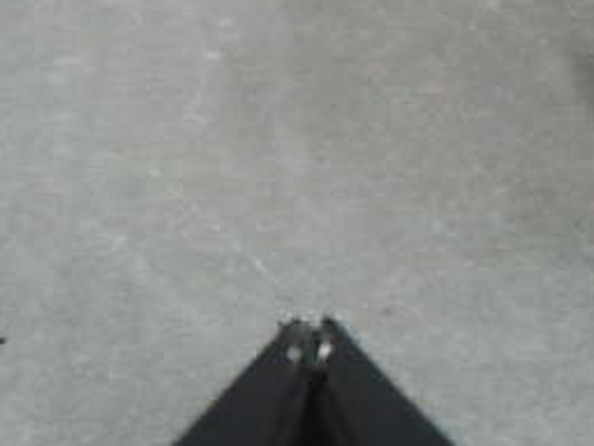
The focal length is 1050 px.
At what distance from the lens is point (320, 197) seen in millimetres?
317

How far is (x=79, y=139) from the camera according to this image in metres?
0.338

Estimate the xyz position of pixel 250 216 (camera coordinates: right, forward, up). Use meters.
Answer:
(-0.014, 0.310, 0.002)

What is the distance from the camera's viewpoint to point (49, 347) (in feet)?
0.890

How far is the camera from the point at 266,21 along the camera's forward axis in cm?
39.7

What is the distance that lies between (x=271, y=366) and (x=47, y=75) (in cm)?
27.5

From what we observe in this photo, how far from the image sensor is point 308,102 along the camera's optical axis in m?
0.355

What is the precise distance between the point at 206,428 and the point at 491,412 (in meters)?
0.166

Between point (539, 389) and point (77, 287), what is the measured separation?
124 mm

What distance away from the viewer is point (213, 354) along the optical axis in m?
0.269

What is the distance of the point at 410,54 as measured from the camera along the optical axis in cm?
37.9

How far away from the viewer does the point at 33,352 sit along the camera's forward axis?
0.270 meters

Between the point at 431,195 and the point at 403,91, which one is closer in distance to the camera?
the point at 431,195

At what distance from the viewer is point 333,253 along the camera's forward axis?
298 millimetres

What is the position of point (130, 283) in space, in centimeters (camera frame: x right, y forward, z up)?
(-4.5, 28.9, -1.6)

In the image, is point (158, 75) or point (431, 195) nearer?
point (431, 195)

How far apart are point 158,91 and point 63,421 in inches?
5.59

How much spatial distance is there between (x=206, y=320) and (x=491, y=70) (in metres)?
0.153

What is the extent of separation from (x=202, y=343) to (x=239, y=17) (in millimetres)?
168

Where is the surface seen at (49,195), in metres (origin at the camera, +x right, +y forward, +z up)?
(-0.075, 0.318, 0.009)
